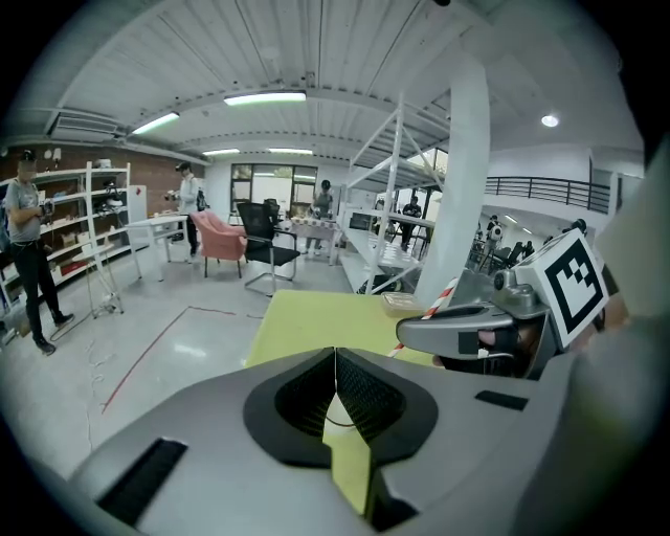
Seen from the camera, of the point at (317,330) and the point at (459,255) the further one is the point at (459,255).
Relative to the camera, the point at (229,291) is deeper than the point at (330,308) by 112 cm.
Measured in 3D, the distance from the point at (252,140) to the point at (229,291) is 415 cm.
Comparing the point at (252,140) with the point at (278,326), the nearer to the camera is the point at (278,326).
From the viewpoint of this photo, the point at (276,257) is 164 cm away.
